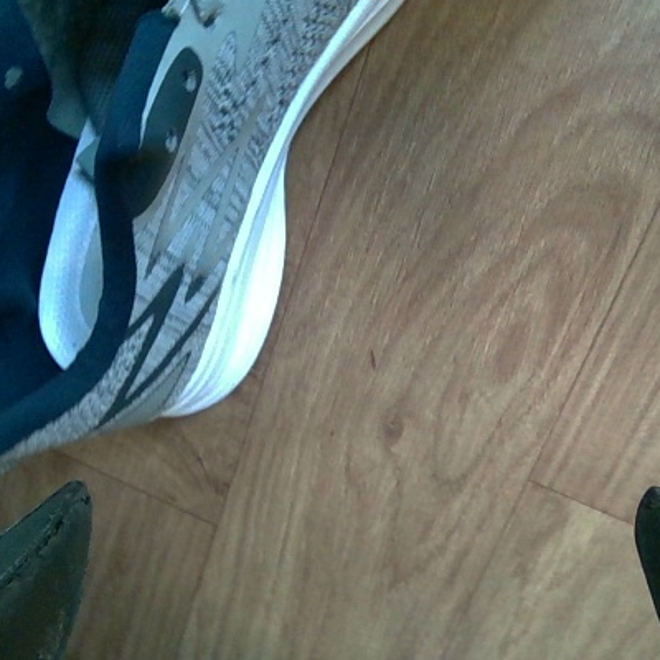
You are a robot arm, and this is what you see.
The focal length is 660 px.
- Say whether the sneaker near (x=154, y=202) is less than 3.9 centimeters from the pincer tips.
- Nope
